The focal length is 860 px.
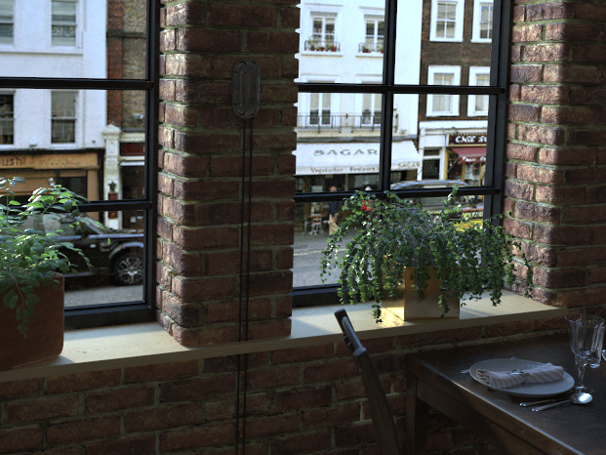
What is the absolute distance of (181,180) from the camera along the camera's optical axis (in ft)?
7.35

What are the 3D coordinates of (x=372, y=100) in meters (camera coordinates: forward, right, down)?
(2.72, 0.22, -0.41)

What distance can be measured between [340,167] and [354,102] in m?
0.21

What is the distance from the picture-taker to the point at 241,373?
7.78 feet

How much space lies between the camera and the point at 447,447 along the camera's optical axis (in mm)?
2707

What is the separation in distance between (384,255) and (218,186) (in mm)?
699

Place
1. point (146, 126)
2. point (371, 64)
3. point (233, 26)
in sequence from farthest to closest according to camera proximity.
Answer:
1. point (371, 64)
2. point (146, 126)
3. point (233, 26)

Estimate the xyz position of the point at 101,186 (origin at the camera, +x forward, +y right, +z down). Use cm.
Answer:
(240, -57, -11)

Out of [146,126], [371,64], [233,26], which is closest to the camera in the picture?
[233,26]

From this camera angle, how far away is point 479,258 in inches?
108

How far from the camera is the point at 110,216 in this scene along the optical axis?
7.95ft

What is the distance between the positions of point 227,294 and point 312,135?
2.05 feet

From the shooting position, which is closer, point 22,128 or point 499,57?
point 22,128

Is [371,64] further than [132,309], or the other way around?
[371,64]

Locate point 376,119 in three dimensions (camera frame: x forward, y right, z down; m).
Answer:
(2.74, 0.23, -0.35)

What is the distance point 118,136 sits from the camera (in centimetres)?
239

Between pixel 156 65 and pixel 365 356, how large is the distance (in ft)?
3.24

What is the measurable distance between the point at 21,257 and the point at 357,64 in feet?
3.89

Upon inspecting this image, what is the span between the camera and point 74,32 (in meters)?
2.29

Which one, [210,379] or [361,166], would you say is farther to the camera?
[361,166]

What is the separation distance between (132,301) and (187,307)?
0.30m

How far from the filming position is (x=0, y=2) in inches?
86.3

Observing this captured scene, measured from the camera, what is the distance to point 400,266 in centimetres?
249
